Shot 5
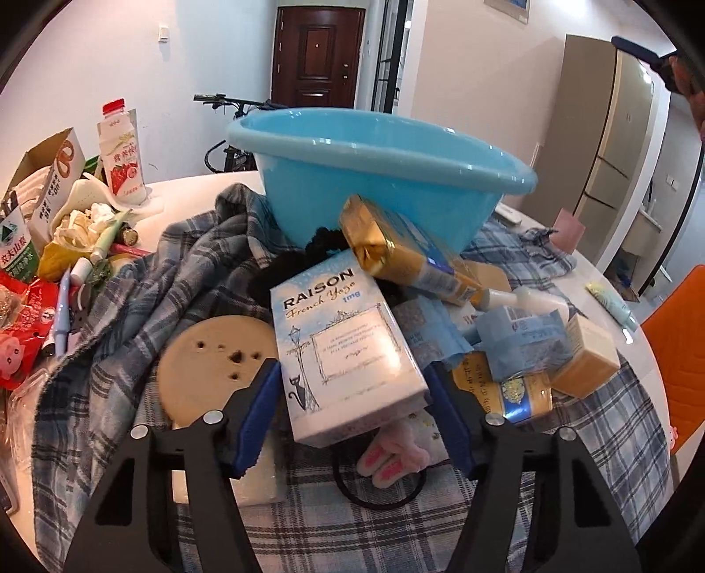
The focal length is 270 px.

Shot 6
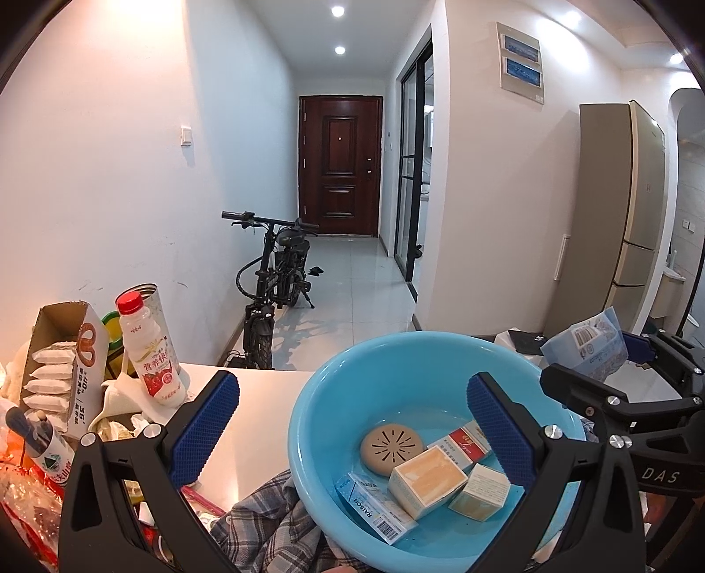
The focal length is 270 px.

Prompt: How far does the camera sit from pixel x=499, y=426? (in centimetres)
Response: 7.8

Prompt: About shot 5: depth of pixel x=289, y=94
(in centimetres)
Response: 291.1

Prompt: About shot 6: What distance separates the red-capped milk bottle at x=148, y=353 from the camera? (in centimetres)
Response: 28.6

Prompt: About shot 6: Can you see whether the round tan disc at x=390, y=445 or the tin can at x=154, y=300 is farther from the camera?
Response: tin can

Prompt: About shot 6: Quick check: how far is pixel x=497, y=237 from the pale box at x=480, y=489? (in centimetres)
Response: 145.7

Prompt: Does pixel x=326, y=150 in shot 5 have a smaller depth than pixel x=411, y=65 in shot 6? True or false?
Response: True

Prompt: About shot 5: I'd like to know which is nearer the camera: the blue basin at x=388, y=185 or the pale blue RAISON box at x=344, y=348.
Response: pale blue RAISON box

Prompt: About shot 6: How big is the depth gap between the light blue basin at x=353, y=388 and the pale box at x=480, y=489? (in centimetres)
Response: 10.6

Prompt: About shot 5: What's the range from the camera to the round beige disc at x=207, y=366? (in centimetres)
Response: 12.5

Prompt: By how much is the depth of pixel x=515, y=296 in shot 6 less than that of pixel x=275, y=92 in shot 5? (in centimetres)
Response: 133.5

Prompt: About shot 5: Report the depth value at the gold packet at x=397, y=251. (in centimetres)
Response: 12.0

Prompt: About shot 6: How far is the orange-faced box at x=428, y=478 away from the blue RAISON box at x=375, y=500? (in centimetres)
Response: 5.8

